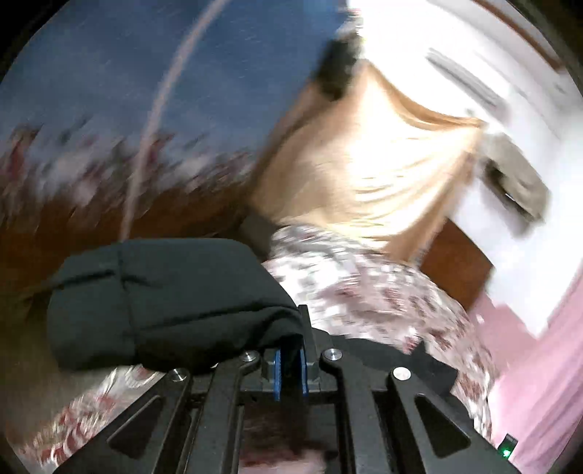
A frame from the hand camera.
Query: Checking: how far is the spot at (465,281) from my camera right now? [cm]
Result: 144.8 centimeters
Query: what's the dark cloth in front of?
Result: it's in front of a light fabric with a floral pattern.
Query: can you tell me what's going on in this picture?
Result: it's a tilted, partly blurry view of a room with dark fabric held up close to the camera, a floral-patterned fabric behind it, and a tan cloth against a white wall.
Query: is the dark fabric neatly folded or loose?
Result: it's loose and bunched up, not neatly folded.
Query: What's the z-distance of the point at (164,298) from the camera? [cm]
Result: 9.1 centimeters
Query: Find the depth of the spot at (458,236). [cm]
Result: 141.6 centimeters
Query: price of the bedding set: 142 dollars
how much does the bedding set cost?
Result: the bedding set costs 142 dollars.
